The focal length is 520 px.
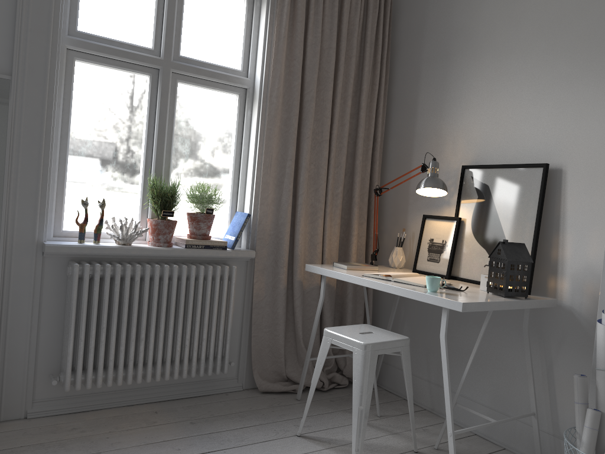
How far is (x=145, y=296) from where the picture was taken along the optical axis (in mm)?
2593

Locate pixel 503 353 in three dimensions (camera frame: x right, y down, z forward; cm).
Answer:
(100, 64, 262)

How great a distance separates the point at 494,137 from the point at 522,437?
1.49 m

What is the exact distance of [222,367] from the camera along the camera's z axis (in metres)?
2.89

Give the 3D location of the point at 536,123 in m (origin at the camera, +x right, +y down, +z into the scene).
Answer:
(1.13, -0.49, 2.54)

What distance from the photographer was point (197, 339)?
2763mm

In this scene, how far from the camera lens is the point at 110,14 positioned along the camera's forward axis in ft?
8.67

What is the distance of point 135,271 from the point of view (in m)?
2.57

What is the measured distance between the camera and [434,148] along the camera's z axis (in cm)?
307

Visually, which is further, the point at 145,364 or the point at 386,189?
the point at 386,189

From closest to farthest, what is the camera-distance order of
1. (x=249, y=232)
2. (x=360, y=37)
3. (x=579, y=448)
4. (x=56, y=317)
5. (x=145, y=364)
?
1. (x=579, y=448)
2. (x=56, y=317)
3. (x=145, y=364)
4. (x=249, y=232)
5. (x=360, y=37)

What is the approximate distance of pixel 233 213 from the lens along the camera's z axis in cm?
307

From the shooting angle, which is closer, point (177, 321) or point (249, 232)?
point (177, 321)

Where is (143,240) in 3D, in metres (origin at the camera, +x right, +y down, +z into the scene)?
(-0.84, 0.08, 2.79)

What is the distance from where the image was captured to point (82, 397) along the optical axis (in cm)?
259

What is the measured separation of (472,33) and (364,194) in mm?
1104

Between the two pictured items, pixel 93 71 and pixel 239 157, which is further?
pixel 239 157

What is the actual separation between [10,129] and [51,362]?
110 centimetres

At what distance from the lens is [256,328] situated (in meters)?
3.02

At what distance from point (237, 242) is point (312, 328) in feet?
2.23

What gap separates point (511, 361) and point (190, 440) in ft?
5.18

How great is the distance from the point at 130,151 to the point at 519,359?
2222mm

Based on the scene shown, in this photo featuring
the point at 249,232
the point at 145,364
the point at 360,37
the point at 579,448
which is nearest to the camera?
the point at 579,448
